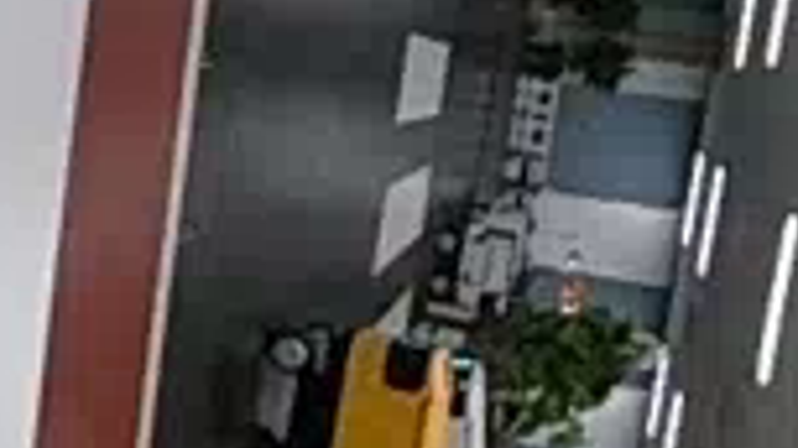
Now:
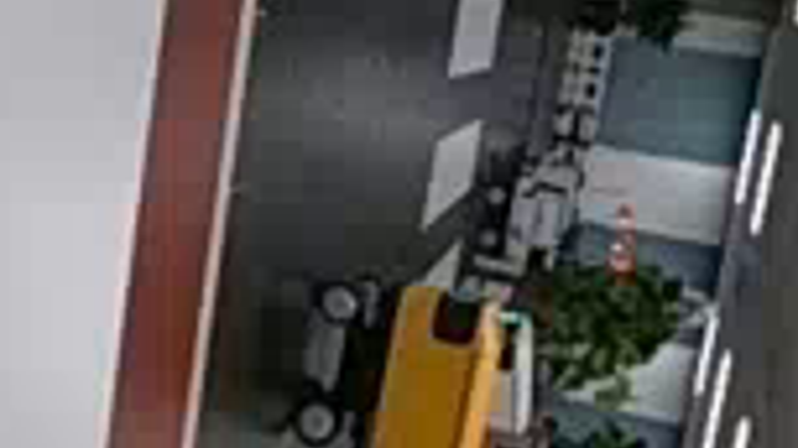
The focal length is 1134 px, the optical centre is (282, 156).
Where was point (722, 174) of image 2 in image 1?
[669, 217]
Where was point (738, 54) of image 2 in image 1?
[681, 99]
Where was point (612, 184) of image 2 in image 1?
[562, 228]
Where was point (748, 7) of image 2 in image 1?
[690, 53]
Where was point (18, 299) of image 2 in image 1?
out of view
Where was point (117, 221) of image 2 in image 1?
[33, 273]
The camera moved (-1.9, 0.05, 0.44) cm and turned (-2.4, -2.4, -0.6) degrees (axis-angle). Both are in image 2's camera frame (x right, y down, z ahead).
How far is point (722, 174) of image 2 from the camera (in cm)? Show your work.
Same point in image 1: (669, 217)
Lens distortion: small
With the camera's turn undone = (669, 217) rotated by (2.4, 2.4, 0.6) degrees = (722, 174)
Parallax in x = 722 - 722 = 0 px, too small to triangulate
Estimated depth ≈ 1422.7 cm
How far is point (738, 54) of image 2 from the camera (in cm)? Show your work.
Same point in image 1: (681, 99)
Lens distortion: small
With the camera's turn undone = (681, 99) rotated by (2.4, 2.4, 0.6) degrees = (737, 54)
Parallax in x = 737 - 738 = -1 px, too small to triangulate
Estimated depth ≈ 1403.2 cm
